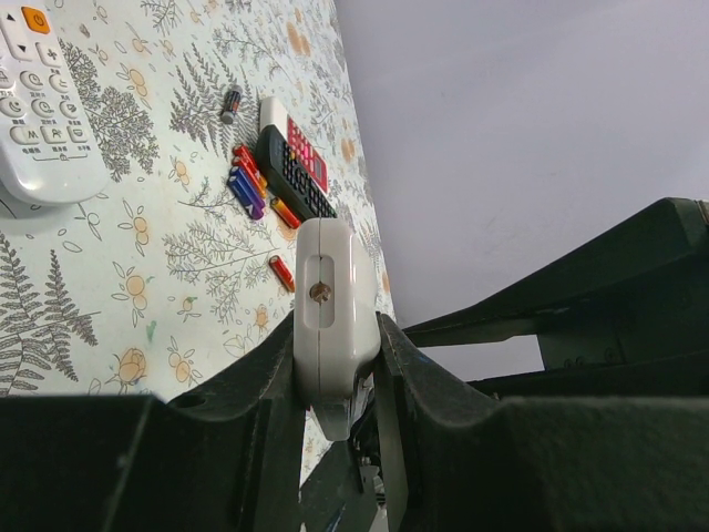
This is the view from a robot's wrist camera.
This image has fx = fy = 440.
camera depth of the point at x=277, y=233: 411 mm.
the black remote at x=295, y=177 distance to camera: 418 mm.
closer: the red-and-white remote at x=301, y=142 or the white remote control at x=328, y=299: The white remote control.
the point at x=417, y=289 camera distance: 826 mm.
